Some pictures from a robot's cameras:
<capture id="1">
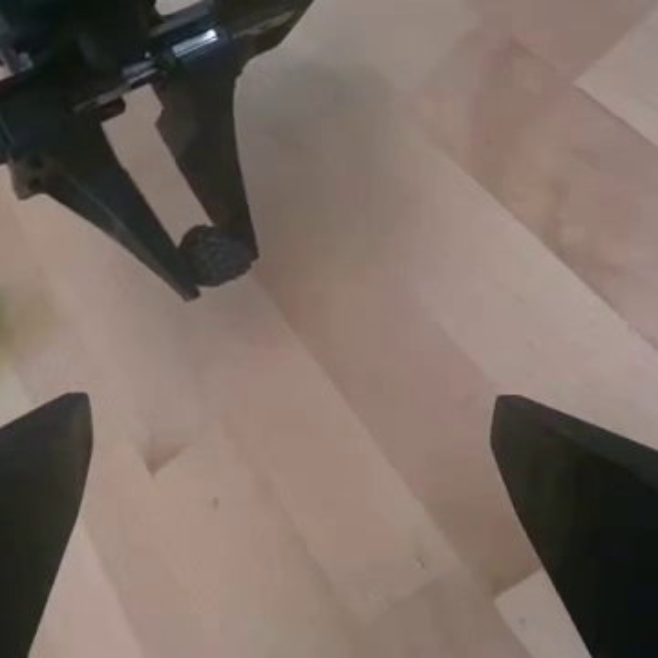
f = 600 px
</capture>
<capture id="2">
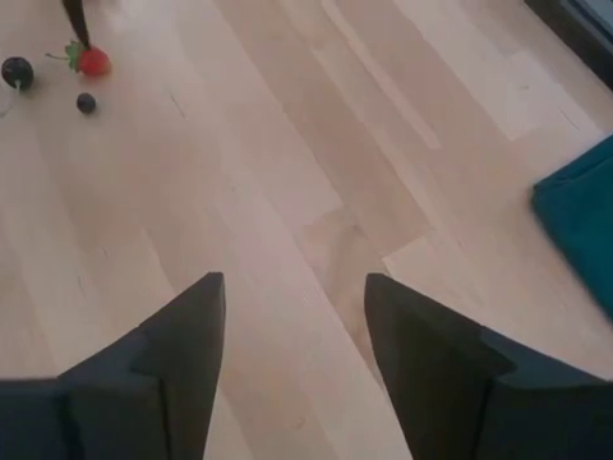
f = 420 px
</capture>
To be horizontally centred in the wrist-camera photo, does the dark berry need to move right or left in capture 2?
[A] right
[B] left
A

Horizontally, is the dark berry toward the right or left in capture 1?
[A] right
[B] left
B

